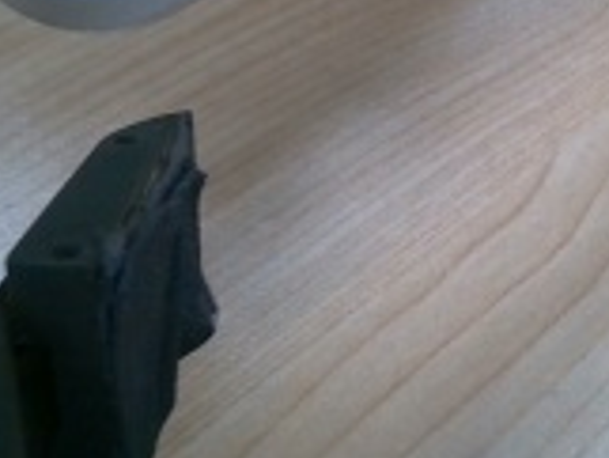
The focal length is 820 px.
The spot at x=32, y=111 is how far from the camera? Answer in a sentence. It's 138 mm away.
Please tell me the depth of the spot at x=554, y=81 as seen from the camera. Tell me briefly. Roughly 155 mm.
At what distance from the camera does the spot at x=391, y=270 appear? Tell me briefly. Around 142 mm.
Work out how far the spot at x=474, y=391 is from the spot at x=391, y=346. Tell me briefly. Around 16 mm, point to point.
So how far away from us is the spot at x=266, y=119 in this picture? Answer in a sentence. It's 144 mm away.
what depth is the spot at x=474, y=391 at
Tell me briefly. Approximately 140 mm.
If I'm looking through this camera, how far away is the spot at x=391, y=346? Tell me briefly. Roughly 139 mm from the viewpoint.
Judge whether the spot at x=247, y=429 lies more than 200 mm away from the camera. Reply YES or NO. NO
